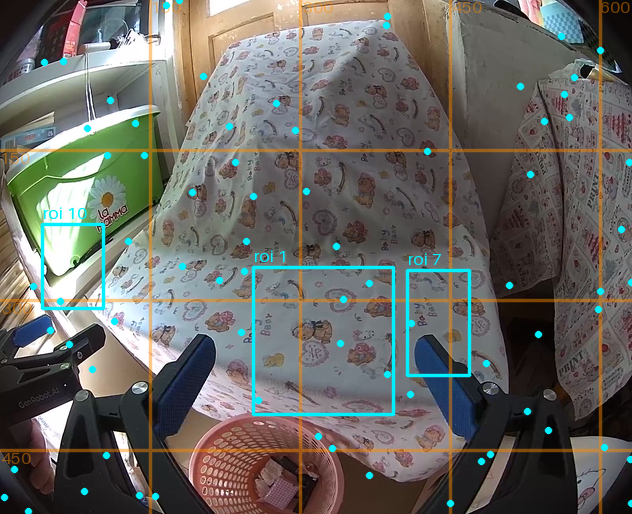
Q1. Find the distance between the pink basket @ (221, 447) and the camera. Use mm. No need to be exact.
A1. 320

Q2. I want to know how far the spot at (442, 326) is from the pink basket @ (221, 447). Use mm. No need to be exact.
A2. 409

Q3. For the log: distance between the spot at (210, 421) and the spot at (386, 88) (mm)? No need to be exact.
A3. 838

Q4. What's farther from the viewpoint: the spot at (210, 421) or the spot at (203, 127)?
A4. spot at (210, 421)

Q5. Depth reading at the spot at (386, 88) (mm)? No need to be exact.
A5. 320

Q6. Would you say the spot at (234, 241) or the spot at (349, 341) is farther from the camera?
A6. spot at (234, 241)

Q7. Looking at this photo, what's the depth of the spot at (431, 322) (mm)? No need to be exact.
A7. 217

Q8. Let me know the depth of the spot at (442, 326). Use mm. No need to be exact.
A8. 209

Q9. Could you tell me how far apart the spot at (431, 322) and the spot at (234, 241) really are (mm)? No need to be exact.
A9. 287

